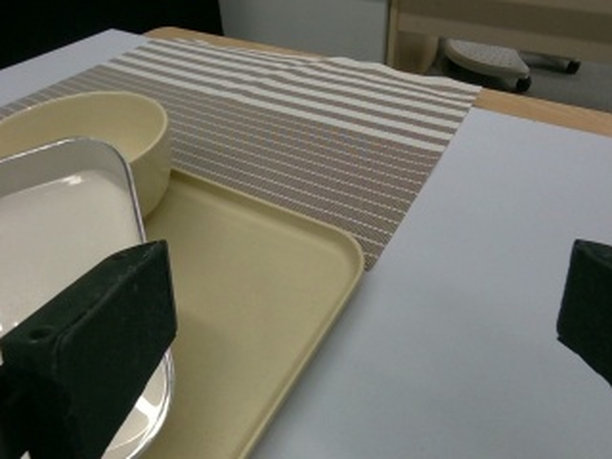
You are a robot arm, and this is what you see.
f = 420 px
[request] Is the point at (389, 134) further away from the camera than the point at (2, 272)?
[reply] Yes.
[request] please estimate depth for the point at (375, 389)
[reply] 20.8 centimetres.
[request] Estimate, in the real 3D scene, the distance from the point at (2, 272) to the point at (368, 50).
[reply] 148.4 centimetres.
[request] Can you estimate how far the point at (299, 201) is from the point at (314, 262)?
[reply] 6.6 centimetres.
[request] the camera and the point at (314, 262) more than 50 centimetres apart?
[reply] No.
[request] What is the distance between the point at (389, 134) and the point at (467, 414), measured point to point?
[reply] 25.8 centimetres.
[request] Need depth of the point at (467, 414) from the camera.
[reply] 19.6 centimetres.
